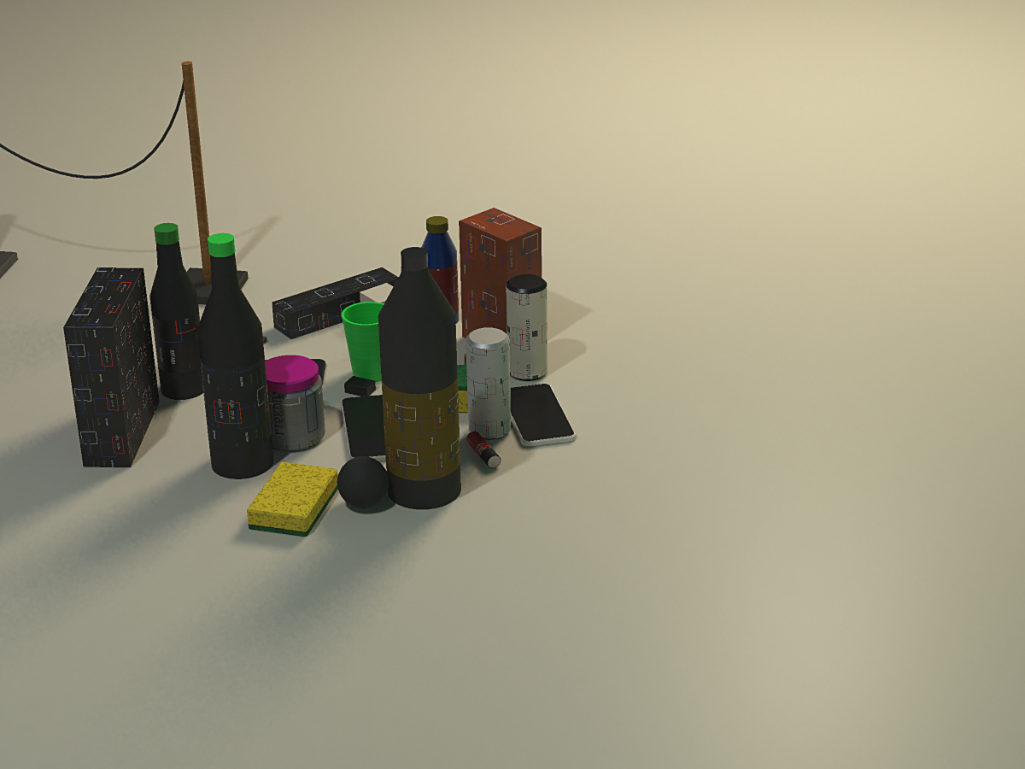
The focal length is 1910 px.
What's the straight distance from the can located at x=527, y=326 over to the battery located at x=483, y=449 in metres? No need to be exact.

0.2

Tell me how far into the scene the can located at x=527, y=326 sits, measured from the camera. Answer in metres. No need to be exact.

2.5

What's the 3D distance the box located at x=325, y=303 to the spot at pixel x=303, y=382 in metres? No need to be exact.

0.3

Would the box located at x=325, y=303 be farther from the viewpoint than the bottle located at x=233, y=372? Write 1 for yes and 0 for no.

1

